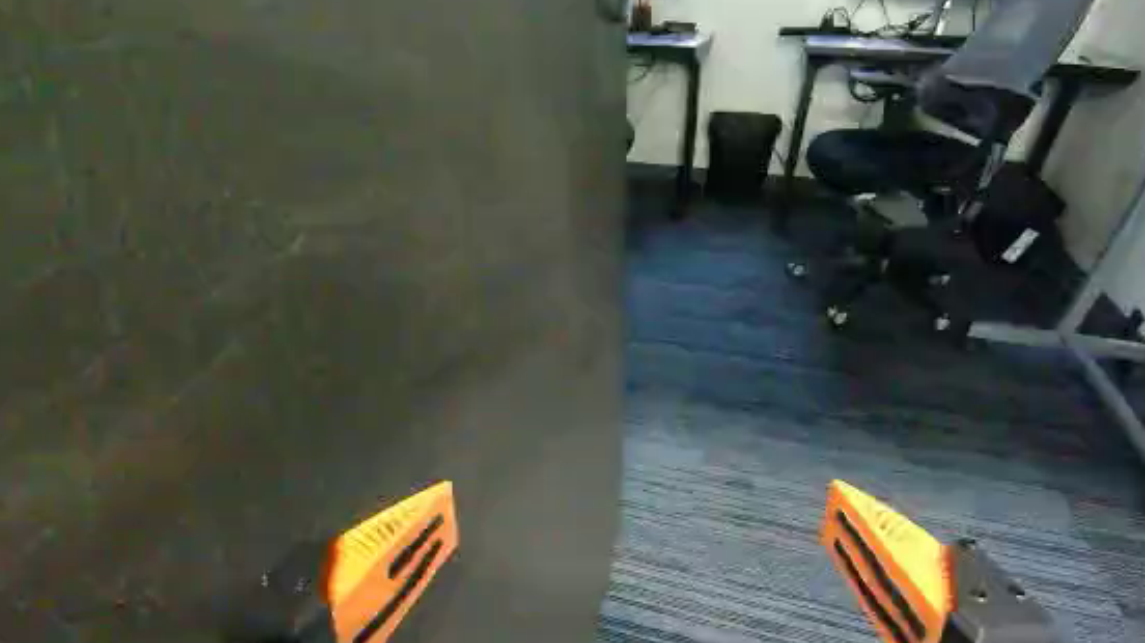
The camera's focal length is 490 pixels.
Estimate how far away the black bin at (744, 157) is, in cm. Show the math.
True size: about 31.2 cm
Edge pixels: (711, 156), (771, 158)
Apparent size = sqrt((771 - 711)^2 + (158 - 156)^2) = 60 px
Depth = focal length * true size / apparent size = 490 * 31.2 / 60 = 254.8 cm
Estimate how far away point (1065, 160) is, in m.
2.143
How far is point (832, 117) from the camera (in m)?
2.508
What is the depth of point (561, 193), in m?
0.419
